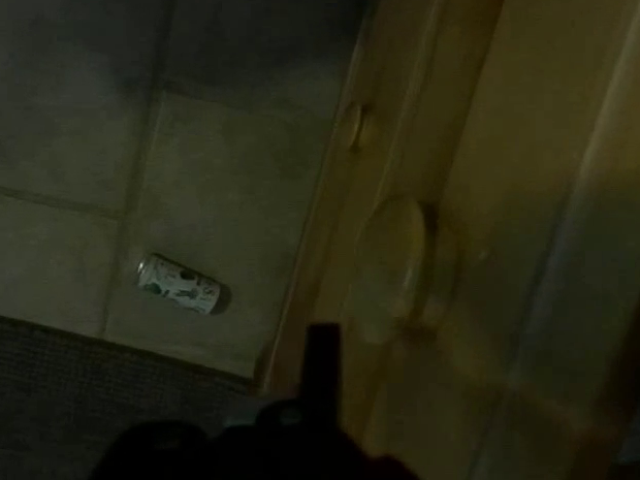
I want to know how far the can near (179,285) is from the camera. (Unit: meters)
Depth: 0.915 meters.
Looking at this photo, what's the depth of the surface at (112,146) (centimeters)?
It's roughly 87.7 centimeters from the lens.
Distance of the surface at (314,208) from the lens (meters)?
Around 0.903 meters.
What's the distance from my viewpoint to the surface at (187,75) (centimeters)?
Somewhere near 87.1 centimeters.
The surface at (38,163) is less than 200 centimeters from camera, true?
yep
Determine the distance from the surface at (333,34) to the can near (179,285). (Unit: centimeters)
Roughly 34.8 centimeters.
